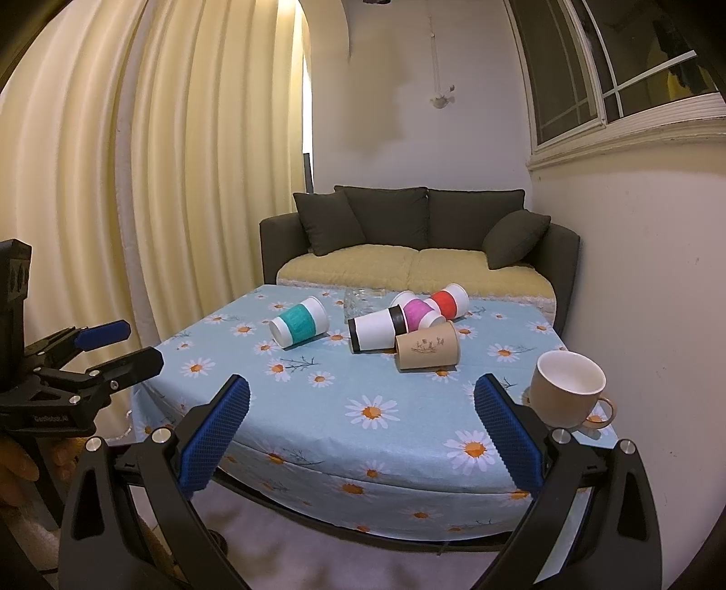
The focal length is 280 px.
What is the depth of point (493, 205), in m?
1.249
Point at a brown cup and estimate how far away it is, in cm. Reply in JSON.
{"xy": [432, 347], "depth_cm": 38.2}
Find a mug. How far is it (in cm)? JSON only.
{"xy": [558, 406], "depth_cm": 23.9}
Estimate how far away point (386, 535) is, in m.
0.337
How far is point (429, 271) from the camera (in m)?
1.046
